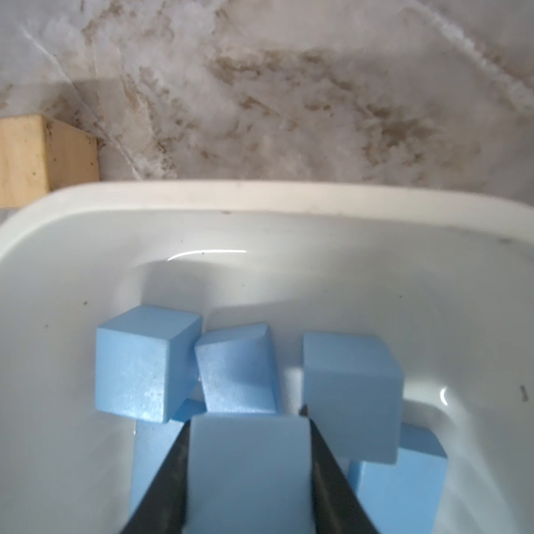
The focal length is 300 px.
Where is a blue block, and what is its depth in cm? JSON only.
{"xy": [249, 471], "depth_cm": 7.1}
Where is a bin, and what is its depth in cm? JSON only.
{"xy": [244, 194], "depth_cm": 5.8}
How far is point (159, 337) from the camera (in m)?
0.10
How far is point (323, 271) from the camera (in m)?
0.12
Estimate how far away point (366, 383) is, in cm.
9.3
